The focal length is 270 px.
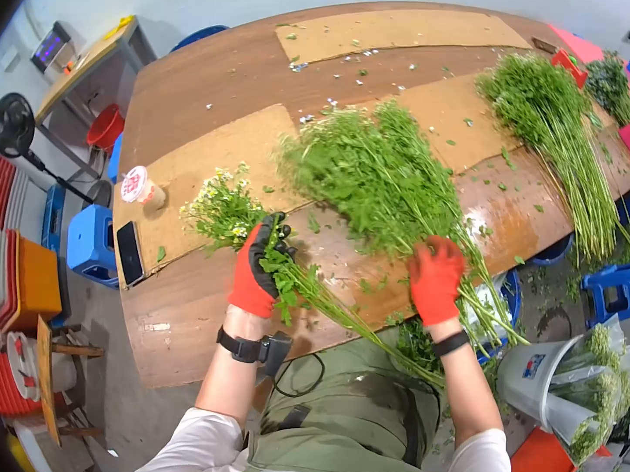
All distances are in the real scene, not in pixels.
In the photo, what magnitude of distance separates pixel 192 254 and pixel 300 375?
35.9cm

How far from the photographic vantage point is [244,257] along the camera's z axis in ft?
1.215

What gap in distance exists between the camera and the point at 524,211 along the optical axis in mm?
533

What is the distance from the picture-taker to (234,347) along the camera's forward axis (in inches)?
13.48

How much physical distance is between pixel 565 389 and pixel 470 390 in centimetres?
95.3

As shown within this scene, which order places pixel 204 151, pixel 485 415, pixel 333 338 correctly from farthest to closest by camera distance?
pixel 204 151
pixel 333 338
pixel 485 415

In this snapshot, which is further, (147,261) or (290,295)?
(147,261)

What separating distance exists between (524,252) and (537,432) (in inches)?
54.98

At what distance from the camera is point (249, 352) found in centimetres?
34.2

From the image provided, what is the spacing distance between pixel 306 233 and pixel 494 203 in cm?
46.6

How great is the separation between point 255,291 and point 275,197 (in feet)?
0.933

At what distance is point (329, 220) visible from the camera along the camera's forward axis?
0.568 metres

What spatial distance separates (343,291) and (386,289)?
8.7 centimetres

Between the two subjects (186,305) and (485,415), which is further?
(186,305)

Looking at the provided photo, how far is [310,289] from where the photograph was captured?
413 mm

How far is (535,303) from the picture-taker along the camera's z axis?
111.7 cm

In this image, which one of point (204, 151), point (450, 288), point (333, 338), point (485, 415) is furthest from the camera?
point (204, 151)

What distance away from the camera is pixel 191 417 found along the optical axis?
28.1 centimetres

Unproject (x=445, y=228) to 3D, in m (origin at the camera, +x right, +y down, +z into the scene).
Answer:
(0.275, -0.016, 0.518)

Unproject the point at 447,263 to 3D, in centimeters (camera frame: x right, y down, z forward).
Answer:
(21.8, 4.7, 40.4)

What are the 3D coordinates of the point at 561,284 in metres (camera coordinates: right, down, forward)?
(1.513, 0.314, 1.113)

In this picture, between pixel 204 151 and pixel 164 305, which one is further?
pixel 204 151

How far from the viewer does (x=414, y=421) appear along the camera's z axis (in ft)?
1.333
